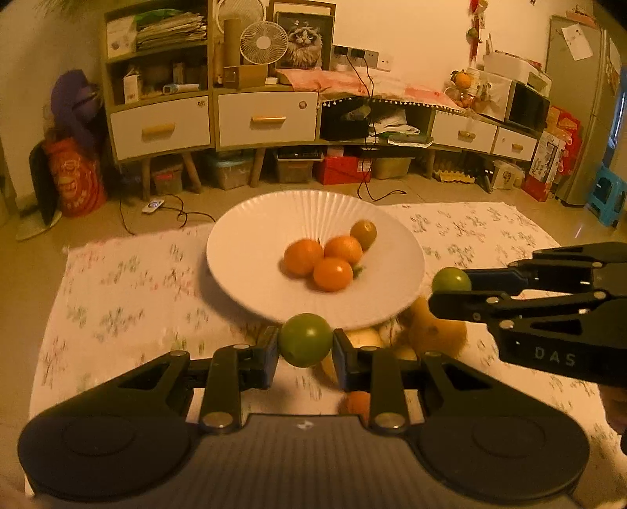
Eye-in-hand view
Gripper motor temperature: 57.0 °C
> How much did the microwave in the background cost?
Can't tell from the photo.
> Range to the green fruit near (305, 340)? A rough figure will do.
Approximately 6 in
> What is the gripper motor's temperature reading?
57.0 °C
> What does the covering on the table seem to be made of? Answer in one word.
Fabric
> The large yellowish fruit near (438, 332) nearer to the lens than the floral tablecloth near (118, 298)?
Yep
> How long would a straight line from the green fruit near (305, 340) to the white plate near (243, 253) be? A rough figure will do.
Approximately 6 in
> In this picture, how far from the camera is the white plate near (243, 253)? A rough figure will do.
Approximately 11 in
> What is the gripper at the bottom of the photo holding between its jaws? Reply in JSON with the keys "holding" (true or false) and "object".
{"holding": true, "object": "small round green fruit"}
